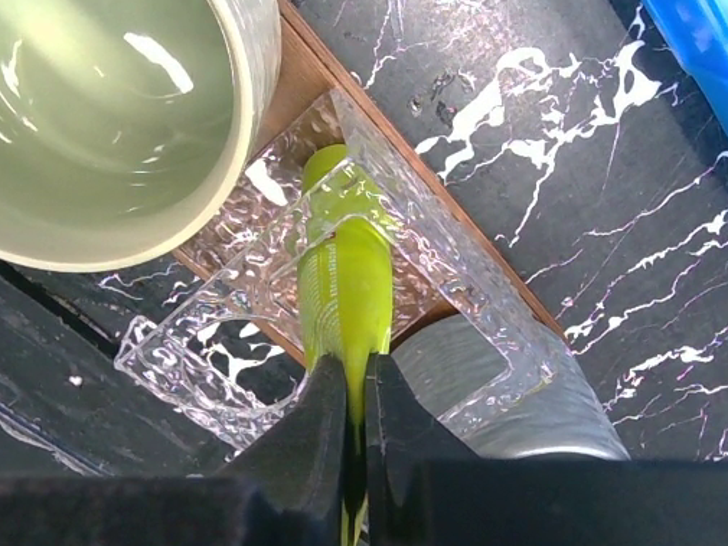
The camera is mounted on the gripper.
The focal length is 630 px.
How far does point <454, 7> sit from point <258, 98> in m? 0.132 metres or so.
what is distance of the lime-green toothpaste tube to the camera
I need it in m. About 0.158 metres.
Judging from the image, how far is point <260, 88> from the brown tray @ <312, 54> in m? approx 0.079 metres
